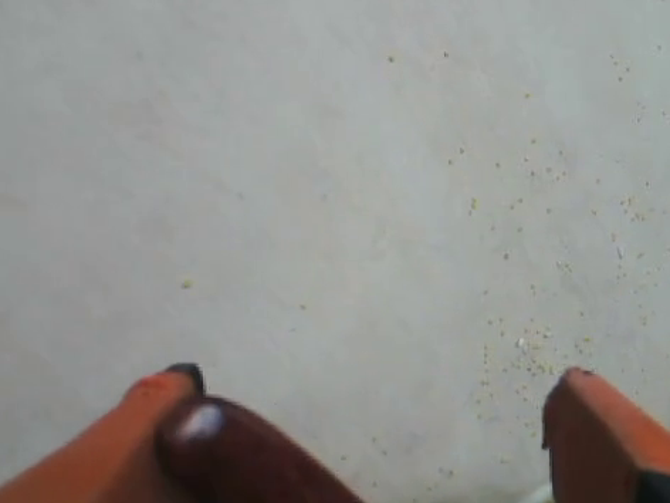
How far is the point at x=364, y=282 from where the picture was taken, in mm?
192
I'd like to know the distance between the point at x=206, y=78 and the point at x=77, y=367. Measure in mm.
69
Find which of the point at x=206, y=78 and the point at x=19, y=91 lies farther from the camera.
point at x=206, y=78
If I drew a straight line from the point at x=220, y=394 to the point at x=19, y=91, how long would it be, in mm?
78
